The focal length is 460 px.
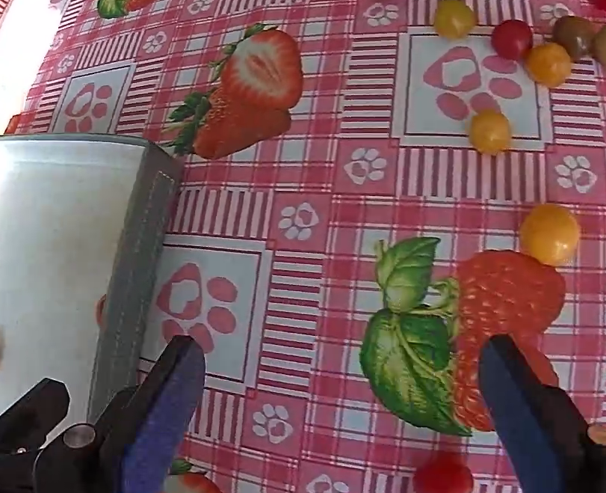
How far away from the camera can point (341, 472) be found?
0.590 ft

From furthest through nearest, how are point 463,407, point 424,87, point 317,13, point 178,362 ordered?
point 317,13
point 424,87
point 463,407
point 178,362

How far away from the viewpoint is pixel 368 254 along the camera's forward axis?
0.650ft

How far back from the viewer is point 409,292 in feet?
0.62

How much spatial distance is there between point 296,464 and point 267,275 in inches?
3.42

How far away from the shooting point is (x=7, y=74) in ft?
1.10

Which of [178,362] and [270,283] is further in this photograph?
[270,283]

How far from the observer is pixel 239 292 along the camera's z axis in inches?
8.46

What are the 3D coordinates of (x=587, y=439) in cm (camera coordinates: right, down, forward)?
(5.1, 3.6, 6.7)

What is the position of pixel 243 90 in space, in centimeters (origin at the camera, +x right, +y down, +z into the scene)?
(-3.3, -8.5, 24.2)

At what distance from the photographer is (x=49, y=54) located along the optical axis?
0.33m

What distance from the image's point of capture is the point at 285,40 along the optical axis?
24.2 centimetres

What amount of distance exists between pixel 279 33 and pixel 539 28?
5.68 inches

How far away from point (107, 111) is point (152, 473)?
0.26 meters

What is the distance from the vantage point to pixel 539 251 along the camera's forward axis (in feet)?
0.53

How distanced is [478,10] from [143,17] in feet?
0.76

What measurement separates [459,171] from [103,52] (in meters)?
0.27

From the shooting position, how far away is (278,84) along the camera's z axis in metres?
0.24

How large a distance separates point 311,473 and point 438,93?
184 mm

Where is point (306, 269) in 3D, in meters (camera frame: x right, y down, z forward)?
(0.002, 0.010, 0.206)

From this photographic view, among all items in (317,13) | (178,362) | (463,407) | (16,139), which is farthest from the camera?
(16,139)

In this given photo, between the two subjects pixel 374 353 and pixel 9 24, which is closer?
pixel 374 353

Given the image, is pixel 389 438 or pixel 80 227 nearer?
pixel 389 438
